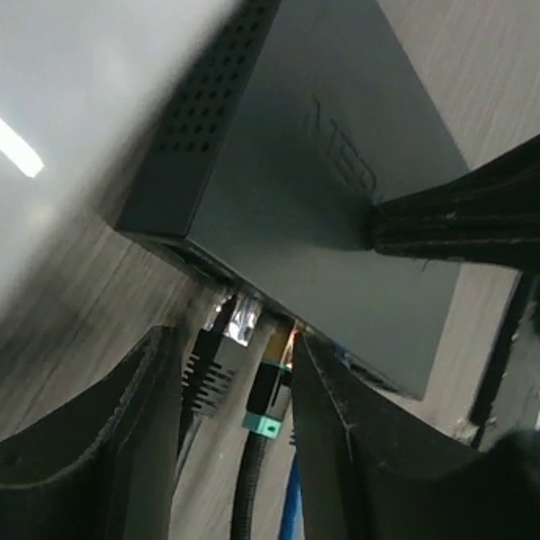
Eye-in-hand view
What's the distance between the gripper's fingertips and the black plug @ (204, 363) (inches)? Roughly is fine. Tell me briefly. About 1 inch.
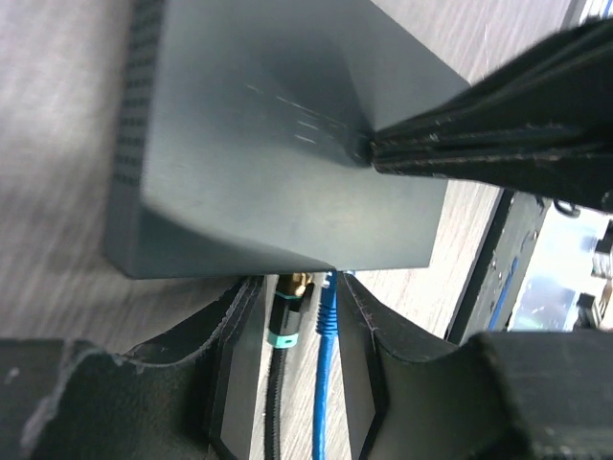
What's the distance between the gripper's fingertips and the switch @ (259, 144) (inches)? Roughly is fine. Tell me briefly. About 2 inches.
